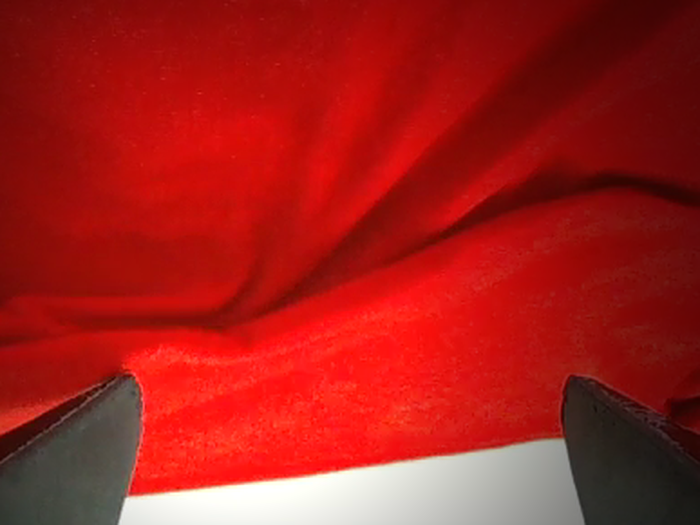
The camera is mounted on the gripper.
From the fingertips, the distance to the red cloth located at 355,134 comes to 5.5 cm.
